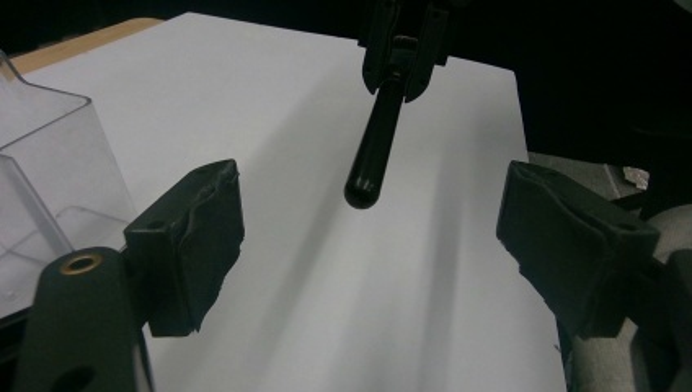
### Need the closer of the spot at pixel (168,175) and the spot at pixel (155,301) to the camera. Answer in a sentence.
In the comparison between the spot at pixel (168,175) and the spot at pixel (155,301), the closer to the camera is the spot at pixel (155,301).

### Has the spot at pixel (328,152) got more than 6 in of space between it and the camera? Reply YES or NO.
YES

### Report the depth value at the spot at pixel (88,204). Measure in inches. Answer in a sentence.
Measured from the camera, the spot at pixel (88,204) is 7.0 in away.

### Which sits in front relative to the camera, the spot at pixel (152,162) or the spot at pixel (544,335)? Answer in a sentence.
Checking the spot at pixel (152,162) against the spot at pixel (544,335), the one with less depth is the spot at pixel (544,335).

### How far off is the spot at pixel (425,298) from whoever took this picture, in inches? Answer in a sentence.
As far as I can tell, the spot at pixel (425,298) is 7.9 in from the camera.

